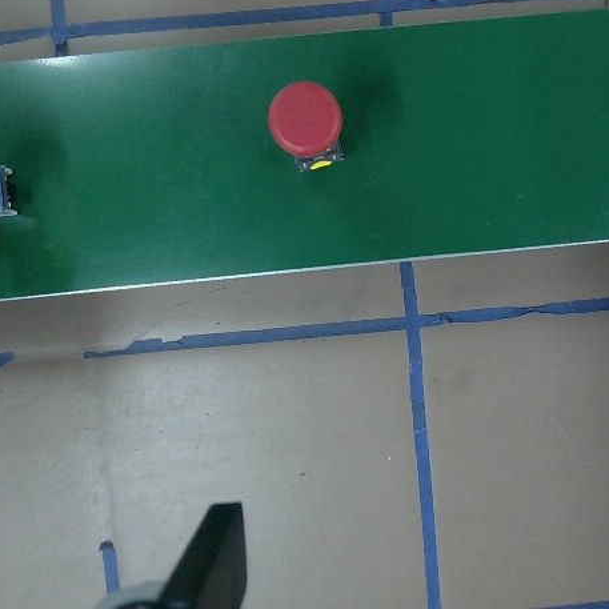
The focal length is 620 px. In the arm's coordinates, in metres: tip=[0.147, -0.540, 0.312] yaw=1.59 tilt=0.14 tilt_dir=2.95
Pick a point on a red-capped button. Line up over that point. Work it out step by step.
Red-capped button: at (303, 117)
Where the gripper would land: (388, 374)
Offset right in the image: about -0.048 m
Offset up in the image: about 0.158 m
Image right, in the arm's axes = (cos(yaw), sin(yaw)) = (cos(1.59), sin(1.59)) = (-0.019, 1.000)
Image up, in the arm's axes = (-sin(yaw), cos(yaw)) = (-1.000, -0.019)
Move = offset right * image right + offset up * image up = -0.048 * (-0.019, 1.000) + 0.158 * (-1.000, -0.019) = (-0.157, -0.051) m
Target = tip + move = (0.147, -0.540) + (-0.157, -0.051) = (-0.010, -0.591) m
Distance to move = sqrt((-0.157)^2 + (-0.051)^2) = 0.165 m
Already lined up (within 0.02 m)? 0.165 >= 0.02, so no
